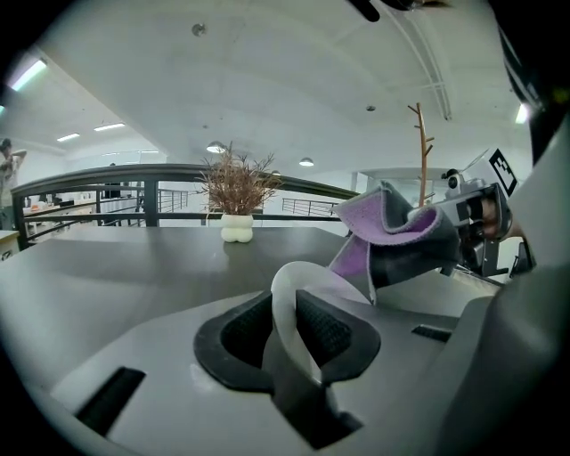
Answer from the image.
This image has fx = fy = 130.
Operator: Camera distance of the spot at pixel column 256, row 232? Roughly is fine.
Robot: Somewhere near 0.5 metres.
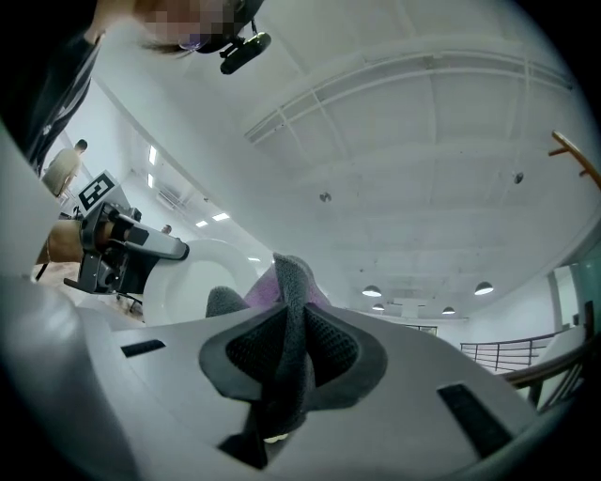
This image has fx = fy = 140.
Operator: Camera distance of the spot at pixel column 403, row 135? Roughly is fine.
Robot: Somewhere near 1.6 metres.
